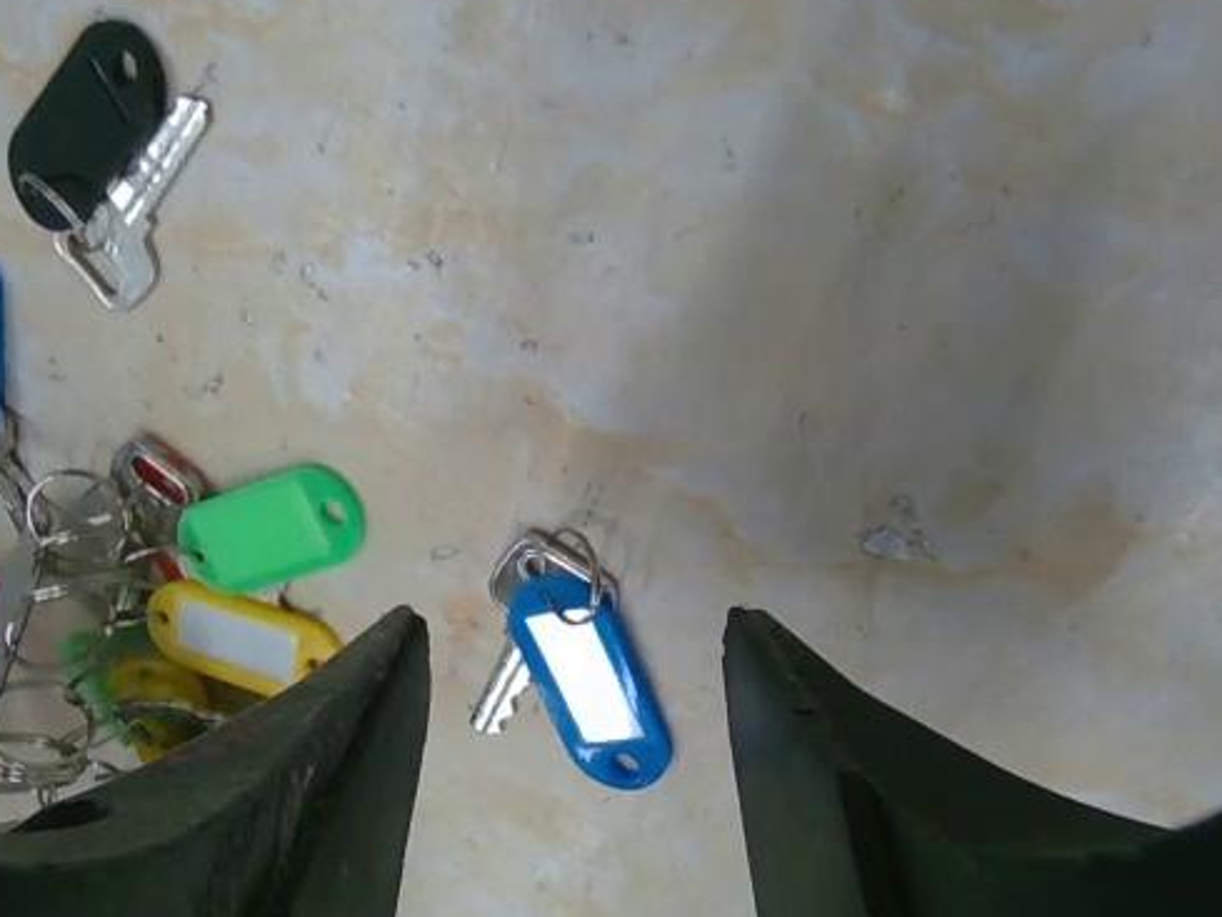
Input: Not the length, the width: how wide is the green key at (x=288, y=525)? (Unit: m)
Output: around 0.021 metres
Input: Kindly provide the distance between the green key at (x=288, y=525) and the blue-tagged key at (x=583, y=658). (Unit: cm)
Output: around 6.8 centimetres
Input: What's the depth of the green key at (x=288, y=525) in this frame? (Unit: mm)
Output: around 203 millimetres
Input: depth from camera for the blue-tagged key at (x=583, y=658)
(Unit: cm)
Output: around 18.6 centimetres
